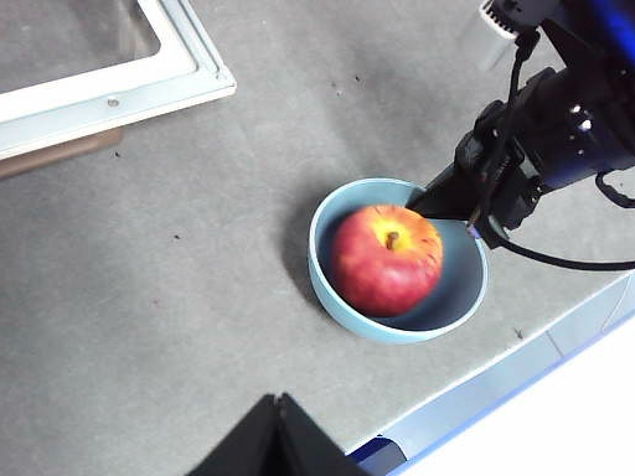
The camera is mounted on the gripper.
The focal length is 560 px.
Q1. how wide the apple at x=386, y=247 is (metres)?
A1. Best guess: 0.070 meters.

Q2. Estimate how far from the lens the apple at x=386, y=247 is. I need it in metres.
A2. I'd say 0.358 meters.

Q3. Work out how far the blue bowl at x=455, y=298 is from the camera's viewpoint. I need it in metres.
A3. About 0.381 meters.

